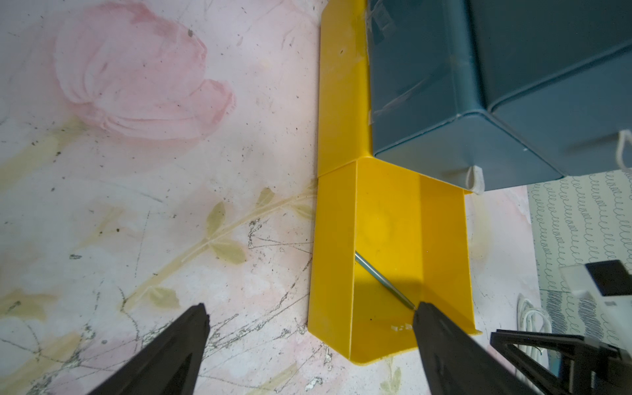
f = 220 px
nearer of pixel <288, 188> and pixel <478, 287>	pixel <288, 188>
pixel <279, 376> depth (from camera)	18.3 cm
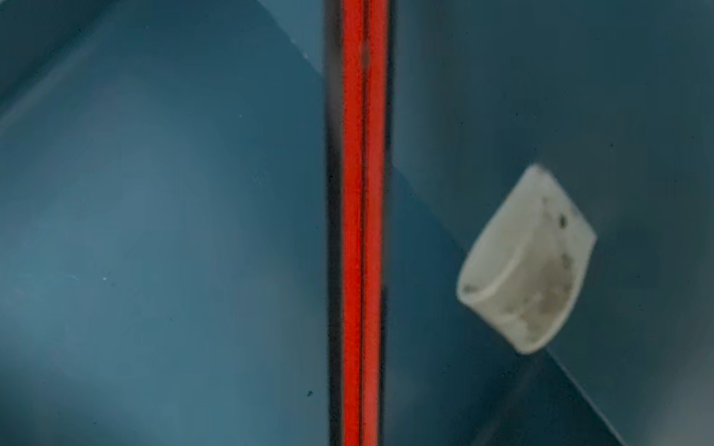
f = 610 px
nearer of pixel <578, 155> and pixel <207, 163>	pixel <578, 155>
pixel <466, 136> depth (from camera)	10.3 cm
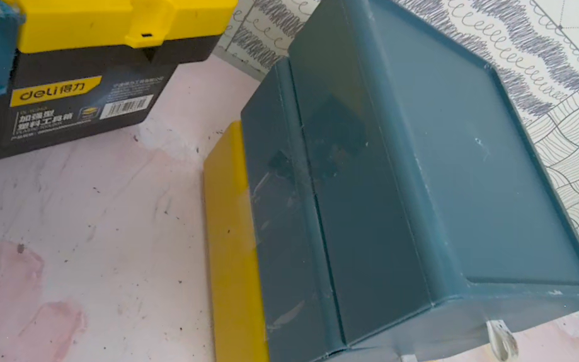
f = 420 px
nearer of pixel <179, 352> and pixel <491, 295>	pixel <491, 295>
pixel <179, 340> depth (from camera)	33.3 cm
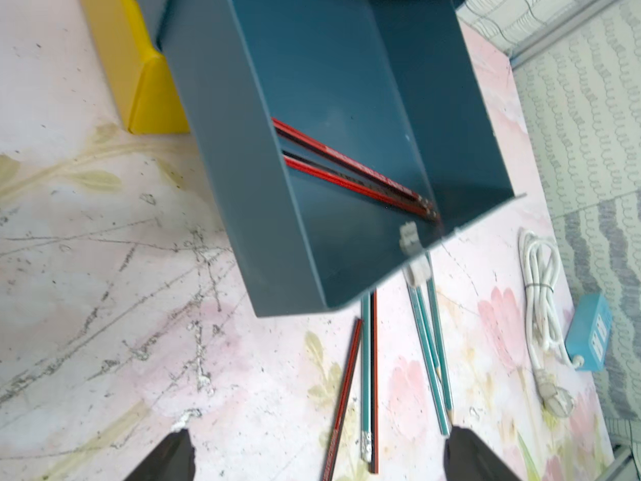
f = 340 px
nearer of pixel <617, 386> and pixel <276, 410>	pixel <276, 410>
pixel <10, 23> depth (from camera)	20.5 cm
